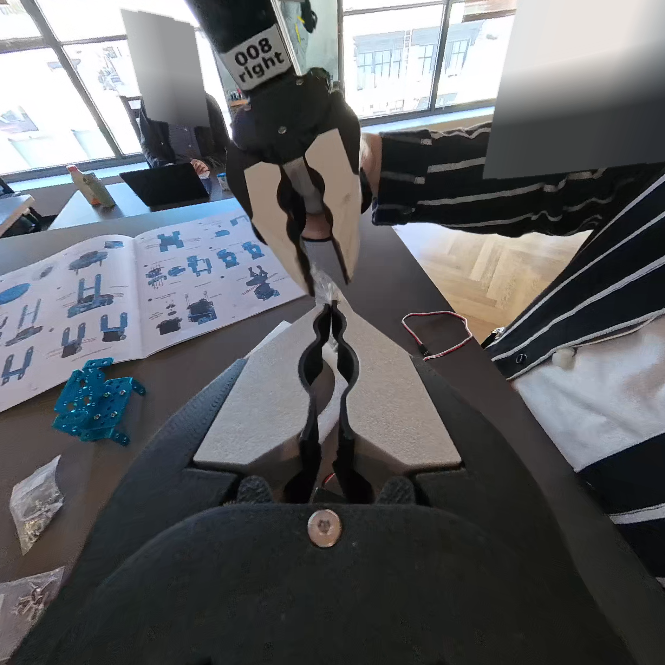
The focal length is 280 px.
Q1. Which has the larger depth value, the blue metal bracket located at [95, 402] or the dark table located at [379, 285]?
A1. The dark table

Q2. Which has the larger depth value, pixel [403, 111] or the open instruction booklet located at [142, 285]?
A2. Pixel [403, 111]

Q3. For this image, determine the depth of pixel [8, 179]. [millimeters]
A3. ~2729 mm

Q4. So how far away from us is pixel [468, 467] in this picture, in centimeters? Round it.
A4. ~6 cm

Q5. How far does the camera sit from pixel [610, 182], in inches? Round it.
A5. ~10 in

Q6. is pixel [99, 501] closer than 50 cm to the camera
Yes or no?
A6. Yes

